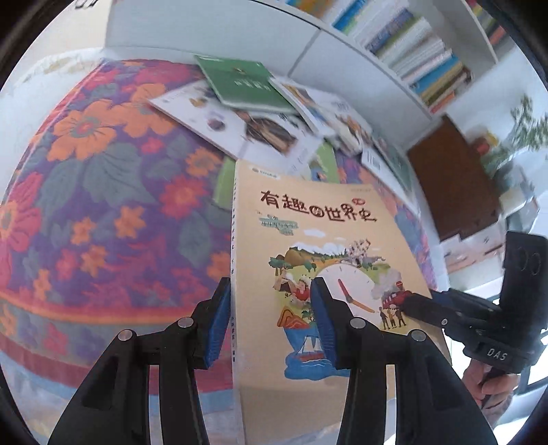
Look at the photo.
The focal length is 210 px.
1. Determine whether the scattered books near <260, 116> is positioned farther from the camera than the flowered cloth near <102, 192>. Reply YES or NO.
YES
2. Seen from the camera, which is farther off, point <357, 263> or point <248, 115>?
point <248, 115>
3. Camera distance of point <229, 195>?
23.5 cm
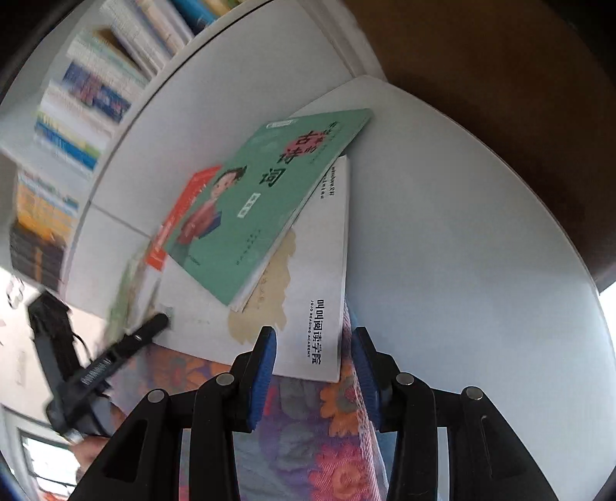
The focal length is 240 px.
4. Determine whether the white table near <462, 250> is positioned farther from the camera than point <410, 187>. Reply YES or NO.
NO
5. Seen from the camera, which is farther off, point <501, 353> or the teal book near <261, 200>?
the teal book near <261, 200>
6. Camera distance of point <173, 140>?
27.8 cm
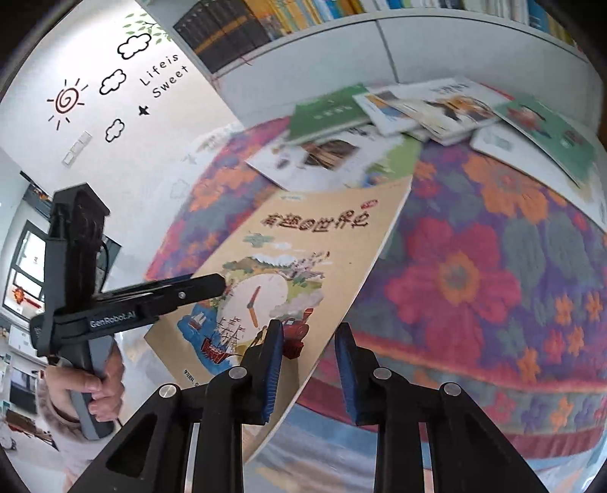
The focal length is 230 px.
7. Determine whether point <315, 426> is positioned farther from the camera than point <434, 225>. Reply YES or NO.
NO
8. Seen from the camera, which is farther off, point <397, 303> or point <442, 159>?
point <442, 159>
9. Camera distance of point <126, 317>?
12.3 cm
